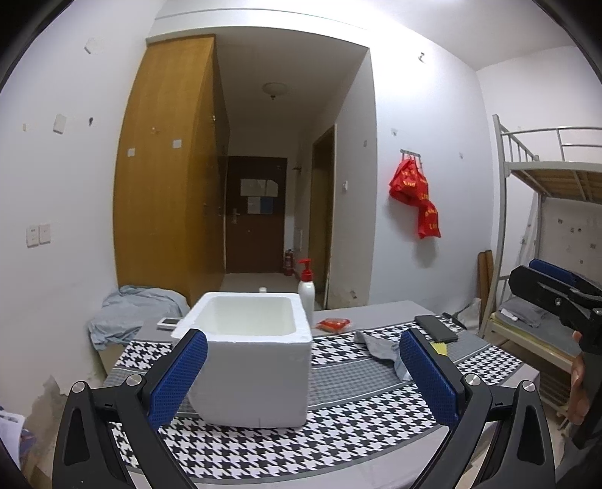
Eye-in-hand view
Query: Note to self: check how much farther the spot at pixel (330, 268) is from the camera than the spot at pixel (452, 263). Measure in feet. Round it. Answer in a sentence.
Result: Relative to the camera, the spot at pixel (330, 268) is deeper than the spot at pixel (452, 263) by 2 ft.
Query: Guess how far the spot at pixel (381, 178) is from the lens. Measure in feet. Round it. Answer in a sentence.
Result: Seen from the camera, the spot at pixel (381, 178) lies at a depth of 5 ft.
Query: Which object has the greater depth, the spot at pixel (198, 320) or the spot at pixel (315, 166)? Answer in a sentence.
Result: Comparing the spot at pixel (315, 166) and the spot at pixel (198, 320), the more distant object is the spot at pixel (315, 166).
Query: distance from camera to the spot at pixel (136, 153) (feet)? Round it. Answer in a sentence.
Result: The spot at pixel (136, 153) lies at roughly 4 ft from the camera.
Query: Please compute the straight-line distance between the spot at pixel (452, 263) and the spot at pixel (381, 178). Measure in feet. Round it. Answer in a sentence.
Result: The distance from the spot at pixel (452, 263) to the spot at pixel (381, 178) is 4 ft.
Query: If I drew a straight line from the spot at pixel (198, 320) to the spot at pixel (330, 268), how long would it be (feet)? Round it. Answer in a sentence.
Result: A straight line from the spot at pixel (198, 320) to the spot at pixel (330, 268) would be 7 ft long.
